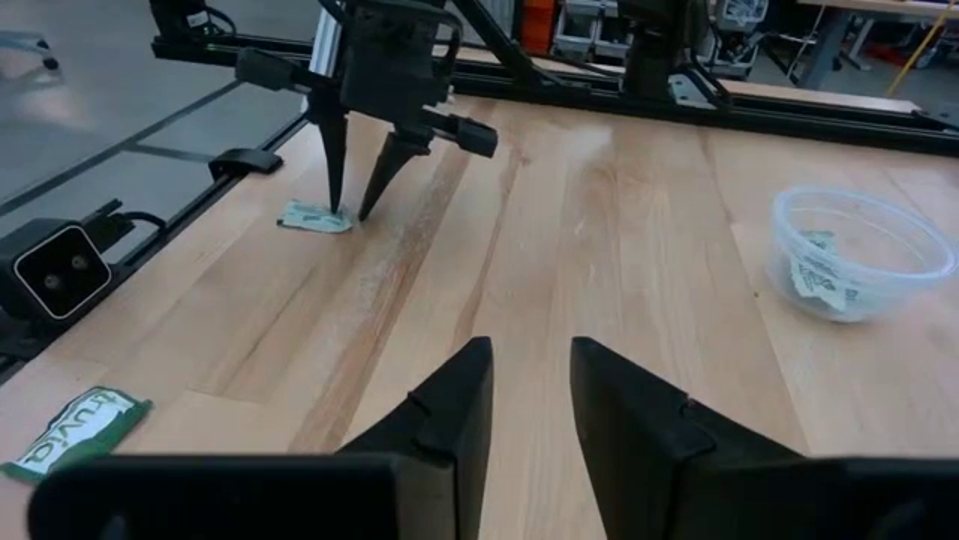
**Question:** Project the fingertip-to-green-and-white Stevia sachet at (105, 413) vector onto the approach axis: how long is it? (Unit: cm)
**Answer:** approximately 9.9 cm

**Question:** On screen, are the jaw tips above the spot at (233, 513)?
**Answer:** yes

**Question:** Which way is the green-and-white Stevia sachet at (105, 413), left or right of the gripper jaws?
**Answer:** left

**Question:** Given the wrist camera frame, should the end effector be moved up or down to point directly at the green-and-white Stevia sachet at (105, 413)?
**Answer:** down

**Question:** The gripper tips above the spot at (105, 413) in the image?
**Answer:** yes

